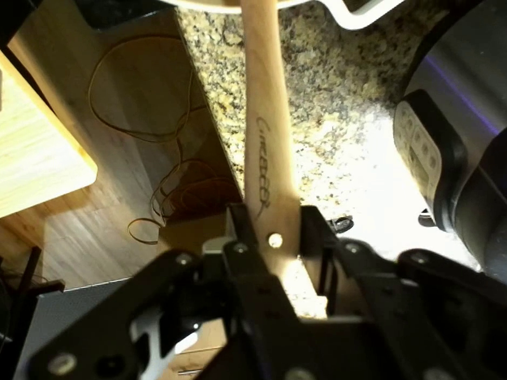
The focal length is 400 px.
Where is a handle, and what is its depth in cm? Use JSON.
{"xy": [265, 108], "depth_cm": 16.6}
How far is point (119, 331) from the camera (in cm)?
9.0
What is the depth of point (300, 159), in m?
0.54
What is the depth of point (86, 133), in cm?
156.7
